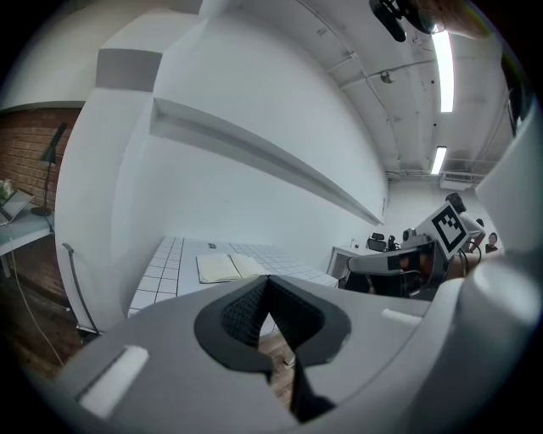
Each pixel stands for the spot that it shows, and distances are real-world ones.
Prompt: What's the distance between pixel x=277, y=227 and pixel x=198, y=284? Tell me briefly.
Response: Roughly 80.2 centimetres in a straight line.

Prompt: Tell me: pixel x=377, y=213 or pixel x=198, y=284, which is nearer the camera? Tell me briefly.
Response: Pixel x=198, y=284.

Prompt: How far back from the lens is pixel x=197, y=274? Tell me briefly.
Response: Roughly 38.9 centimetres from the viewpoint.

